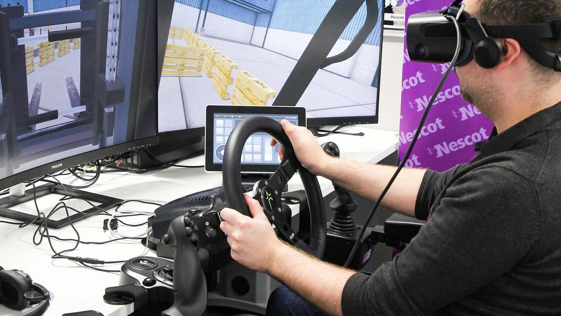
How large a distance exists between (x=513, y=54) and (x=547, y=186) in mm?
237

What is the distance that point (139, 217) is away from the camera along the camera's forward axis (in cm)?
160

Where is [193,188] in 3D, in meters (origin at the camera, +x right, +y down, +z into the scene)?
(-0.24, 0.09, 1.81)

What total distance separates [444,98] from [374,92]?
23 cm

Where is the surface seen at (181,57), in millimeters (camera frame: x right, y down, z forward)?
(-290, -293, 1872)

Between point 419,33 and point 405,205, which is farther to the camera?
point 405,205

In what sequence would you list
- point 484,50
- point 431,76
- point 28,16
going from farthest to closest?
point 431,76 → point 28,16 → point 484,50

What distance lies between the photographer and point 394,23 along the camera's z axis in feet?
8.02

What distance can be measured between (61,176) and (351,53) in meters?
1.00

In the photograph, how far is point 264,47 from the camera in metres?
2.04

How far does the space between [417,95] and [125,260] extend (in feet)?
4.10

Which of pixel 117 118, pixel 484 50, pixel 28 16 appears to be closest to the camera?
pixel 484 50

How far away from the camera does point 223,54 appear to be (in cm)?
197

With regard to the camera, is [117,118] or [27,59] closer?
[27,59]

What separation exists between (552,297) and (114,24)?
3.87 feet

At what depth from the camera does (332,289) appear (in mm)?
1123

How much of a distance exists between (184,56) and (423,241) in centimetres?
108

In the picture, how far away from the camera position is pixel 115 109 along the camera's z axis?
1.70 meters

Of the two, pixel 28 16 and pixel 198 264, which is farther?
pixel 28 16

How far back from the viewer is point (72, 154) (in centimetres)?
161

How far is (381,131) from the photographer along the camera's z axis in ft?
8.34

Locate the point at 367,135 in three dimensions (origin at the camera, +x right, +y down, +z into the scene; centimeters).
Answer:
(33, -8, 244)

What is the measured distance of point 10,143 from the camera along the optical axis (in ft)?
4.71
